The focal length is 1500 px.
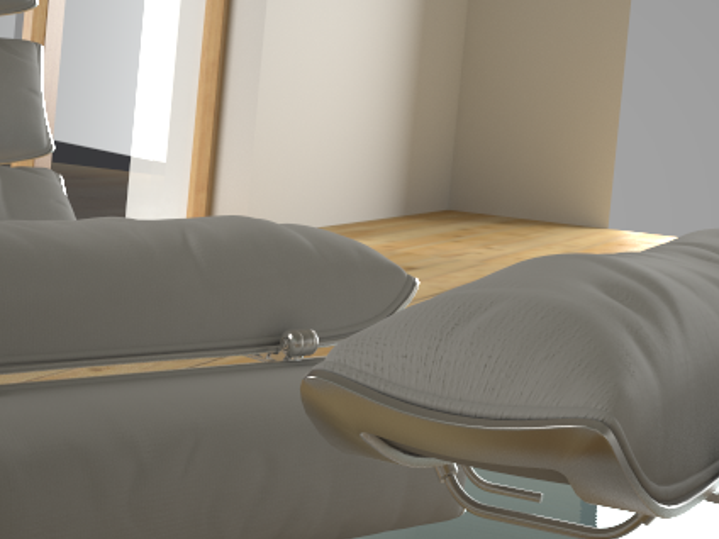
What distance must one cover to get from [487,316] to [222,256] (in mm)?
546

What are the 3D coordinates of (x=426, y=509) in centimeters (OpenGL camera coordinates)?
(5, -17, -111)

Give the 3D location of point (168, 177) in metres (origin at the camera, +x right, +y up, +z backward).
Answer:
(-0.57, 0.28, -4.61)

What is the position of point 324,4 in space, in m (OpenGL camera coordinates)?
(-0.12, 0.91, -5.16)

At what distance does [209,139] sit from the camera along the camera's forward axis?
4795mm

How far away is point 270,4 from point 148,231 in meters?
3.77

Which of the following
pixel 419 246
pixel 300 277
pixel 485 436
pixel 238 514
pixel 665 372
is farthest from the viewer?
pixel 419 246

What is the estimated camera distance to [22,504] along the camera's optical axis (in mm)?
860

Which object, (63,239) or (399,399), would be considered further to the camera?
(63,239)

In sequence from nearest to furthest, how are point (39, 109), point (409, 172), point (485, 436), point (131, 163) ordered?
point (485, 436) < point (39, 109) < point (131, 163) < point (409, 172)

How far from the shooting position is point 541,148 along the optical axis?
259 inches

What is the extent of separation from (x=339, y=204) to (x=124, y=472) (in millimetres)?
4634

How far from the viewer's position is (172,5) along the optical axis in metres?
4.48

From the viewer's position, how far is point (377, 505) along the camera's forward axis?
1.06 meters

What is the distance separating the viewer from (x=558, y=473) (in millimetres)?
550

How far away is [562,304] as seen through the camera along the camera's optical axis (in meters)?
0.57

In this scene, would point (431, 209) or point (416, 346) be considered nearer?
point (416, 346)

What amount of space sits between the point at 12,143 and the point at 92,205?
271 centimetres

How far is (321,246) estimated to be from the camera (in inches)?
45.6

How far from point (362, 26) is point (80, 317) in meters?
4.61

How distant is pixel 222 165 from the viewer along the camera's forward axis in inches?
190

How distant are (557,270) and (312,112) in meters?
4.60

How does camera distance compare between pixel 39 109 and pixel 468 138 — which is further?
pixel 468 138
